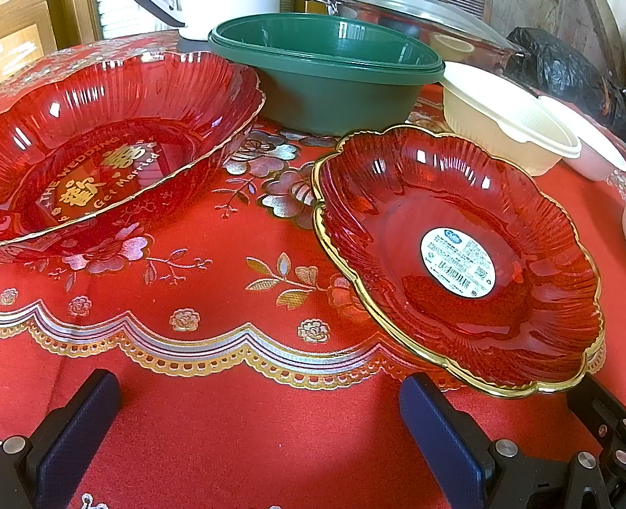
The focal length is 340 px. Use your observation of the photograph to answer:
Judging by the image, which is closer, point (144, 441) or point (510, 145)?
point (144, 441)

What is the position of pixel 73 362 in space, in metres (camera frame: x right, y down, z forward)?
(-0.092, 0.041, 0.102)

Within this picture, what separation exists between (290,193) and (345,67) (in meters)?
0.08

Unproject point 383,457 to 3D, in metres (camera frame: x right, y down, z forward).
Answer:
(0.027, 0.068, 0.099)

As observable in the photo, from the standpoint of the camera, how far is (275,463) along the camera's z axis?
93mm

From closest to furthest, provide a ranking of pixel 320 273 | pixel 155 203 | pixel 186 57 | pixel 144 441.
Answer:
pixel 144 441 < pixel 155 203 < pixel 320 273 < pixel 186 57

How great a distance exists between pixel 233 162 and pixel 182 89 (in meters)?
0.07

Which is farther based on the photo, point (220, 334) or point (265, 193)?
point (265, 193)

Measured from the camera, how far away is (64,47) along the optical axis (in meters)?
0.67

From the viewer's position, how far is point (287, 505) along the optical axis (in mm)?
85

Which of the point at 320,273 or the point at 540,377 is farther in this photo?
the point at 320,273

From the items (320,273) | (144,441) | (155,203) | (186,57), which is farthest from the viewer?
(186,57)

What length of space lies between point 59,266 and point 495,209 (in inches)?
9.59

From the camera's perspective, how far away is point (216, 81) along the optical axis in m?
0.19

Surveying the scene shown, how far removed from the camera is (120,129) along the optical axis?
0.663 feet

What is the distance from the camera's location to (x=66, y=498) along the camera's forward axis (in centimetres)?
5.1

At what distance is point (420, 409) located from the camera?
0.314ft

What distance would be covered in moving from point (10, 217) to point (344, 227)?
190 millimetres

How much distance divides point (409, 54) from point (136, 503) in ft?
1.11

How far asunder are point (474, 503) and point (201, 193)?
175mm

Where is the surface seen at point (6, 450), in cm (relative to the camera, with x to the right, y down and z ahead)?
(-7.2, 4.6, 4.5)

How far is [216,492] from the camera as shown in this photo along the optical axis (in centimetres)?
8.4

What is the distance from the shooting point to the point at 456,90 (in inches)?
8.39
